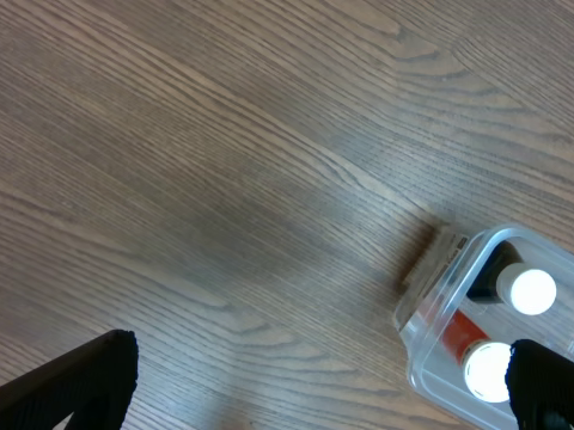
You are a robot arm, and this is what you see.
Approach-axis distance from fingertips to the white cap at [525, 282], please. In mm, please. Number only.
129
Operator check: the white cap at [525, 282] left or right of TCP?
right
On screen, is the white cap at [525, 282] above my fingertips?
yes
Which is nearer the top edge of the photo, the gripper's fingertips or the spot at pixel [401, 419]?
the gripper's fingertips
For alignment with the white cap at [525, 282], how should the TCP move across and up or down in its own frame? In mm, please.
right: 129 / down: 72
